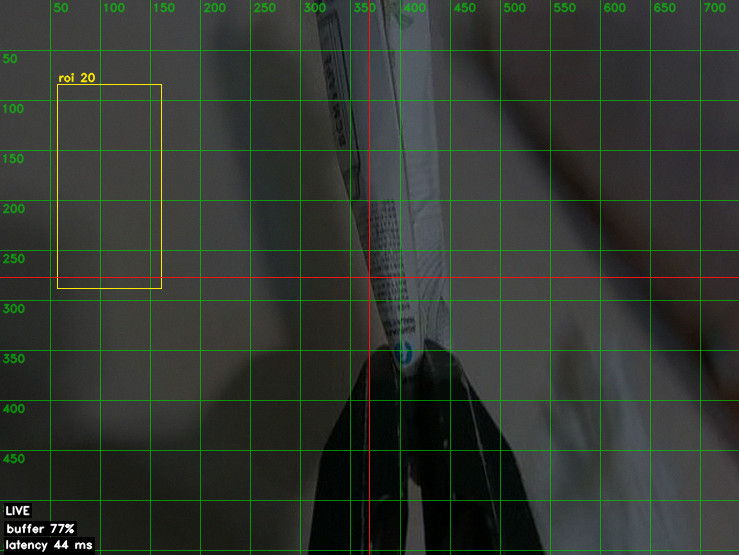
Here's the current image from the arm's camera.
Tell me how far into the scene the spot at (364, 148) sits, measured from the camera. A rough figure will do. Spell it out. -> ten centimetres
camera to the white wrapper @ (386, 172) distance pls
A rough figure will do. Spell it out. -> ten centimetres
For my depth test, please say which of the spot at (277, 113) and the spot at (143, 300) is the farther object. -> the spot at (277, 113)
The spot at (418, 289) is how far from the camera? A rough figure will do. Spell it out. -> ten centimetres
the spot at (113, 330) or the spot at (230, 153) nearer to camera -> the spot at (113, 330)
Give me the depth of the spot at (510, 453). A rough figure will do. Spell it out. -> seven centimetres
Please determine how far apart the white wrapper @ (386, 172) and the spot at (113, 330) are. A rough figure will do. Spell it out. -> six centimetres
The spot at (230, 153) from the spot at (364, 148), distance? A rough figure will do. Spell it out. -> four centimetres
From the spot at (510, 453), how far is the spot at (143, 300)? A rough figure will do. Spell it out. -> eight centimetres
